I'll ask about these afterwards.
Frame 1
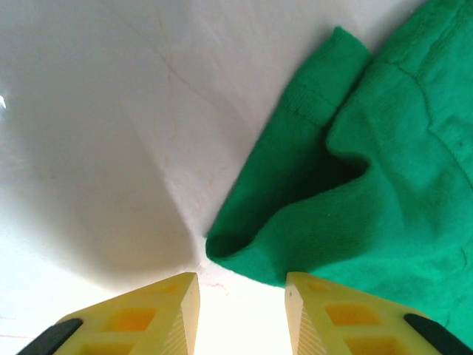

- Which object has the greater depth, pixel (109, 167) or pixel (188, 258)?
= pixel (188, 258)
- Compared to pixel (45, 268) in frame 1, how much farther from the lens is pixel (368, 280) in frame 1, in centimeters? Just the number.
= 3.7
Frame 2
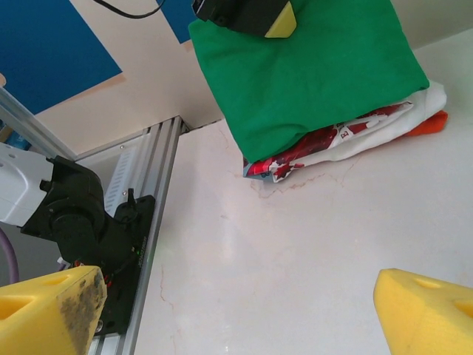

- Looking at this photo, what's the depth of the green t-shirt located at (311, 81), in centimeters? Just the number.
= 28.4
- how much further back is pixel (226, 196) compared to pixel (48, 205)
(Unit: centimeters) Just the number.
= 11.3
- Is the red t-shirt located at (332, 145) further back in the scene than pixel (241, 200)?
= No
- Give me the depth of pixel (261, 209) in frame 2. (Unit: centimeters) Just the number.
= 35.4
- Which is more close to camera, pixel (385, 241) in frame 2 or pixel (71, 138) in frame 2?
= pixel (385, 241) in frame 2
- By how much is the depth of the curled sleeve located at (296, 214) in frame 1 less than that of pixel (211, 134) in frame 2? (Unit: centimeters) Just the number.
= 42.1
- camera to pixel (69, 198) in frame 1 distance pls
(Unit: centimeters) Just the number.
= 7.3
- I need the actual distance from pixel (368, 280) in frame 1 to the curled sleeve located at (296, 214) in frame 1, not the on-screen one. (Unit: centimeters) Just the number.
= 5.8
